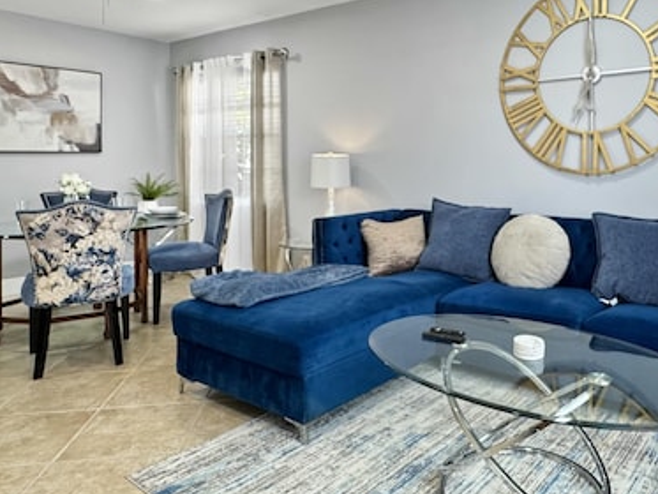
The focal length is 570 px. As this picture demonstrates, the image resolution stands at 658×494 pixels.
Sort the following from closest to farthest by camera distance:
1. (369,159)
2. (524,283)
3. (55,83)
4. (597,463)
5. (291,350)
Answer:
(597,463) < (291,350) < (524,283) < (369,159) < (55,83)

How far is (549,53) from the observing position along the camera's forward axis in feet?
11.1

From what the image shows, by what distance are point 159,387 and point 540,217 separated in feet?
7.74

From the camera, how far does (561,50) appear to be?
331cm

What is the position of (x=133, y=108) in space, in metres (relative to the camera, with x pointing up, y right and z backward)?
(1.46, -2.00, -6.15)

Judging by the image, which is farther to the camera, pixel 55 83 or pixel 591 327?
pixel 55 83

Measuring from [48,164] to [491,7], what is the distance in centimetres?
425

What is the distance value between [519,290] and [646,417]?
1569mm

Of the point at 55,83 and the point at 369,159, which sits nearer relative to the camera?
the point at 369,159

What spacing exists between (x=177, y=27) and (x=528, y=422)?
488 cm

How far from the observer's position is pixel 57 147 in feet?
18.5

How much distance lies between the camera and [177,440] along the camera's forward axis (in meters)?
2.69

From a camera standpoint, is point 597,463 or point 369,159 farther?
point 369,159

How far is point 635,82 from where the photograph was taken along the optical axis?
3.03 m

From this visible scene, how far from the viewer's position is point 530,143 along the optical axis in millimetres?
3563

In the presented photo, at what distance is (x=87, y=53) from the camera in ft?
18.8

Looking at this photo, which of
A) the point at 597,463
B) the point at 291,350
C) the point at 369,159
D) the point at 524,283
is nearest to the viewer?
the point at 597,463

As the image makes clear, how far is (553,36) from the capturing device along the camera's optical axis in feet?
11.0

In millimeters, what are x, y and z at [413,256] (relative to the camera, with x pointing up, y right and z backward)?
(-61, 578, -3799)

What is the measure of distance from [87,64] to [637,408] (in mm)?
5681

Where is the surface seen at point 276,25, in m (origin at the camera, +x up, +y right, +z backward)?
(2.06, -0.48, -5.19)

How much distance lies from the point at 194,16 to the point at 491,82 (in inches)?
114

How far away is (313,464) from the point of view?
2393 millimetres
